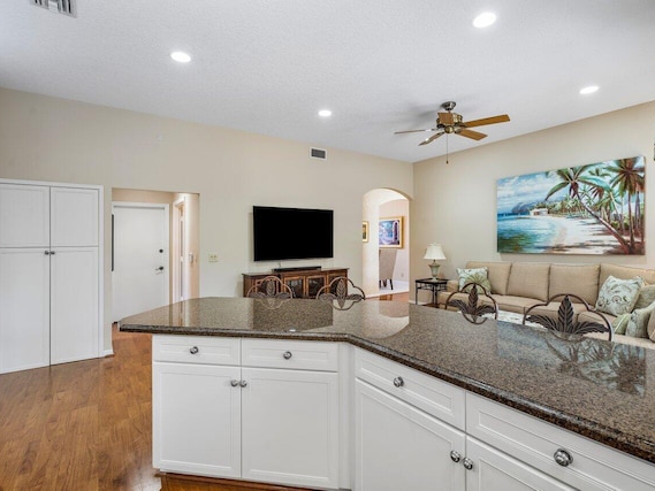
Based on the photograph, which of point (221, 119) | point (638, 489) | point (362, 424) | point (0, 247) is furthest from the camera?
point (221, 119)

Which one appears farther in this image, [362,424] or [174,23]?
[174,23]

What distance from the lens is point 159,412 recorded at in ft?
6.02

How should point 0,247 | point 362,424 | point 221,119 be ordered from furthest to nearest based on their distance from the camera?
1. point 221,119
2. point 0,247
3. point 362,424

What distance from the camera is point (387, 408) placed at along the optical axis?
1.42 metres

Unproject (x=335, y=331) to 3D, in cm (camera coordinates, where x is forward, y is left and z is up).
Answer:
(168, -4, -41)

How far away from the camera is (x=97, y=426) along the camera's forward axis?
252cm

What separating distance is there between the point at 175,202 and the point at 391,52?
4.52m

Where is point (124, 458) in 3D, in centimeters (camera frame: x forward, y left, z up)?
(215, 120, -127)

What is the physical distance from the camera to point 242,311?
7.14ft

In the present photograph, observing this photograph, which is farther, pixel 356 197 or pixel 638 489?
pixel 356 197

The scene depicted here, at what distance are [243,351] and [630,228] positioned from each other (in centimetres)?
464

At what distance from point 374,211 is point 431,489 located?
24.0 ft

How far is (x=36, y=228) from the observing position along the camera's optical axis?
145 inches

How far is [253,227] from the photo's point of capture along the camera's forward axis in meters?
4.94

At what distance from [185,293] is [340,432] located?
4799 mm

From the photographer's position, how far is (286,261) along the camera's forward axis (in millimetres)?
5292

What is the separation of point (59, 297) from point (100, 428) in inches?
77.0

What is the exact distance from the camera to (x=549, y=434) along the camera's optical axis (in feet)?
2.98

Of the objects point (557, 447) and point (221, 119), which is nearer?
point (557, 447)

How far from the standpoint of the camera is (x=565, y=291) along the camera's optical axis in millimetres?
4456

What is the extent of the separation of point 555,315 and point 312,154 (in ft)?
12.7

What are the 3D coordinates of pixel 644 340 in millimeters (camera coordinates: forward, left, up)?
(2585, -2334, -705)
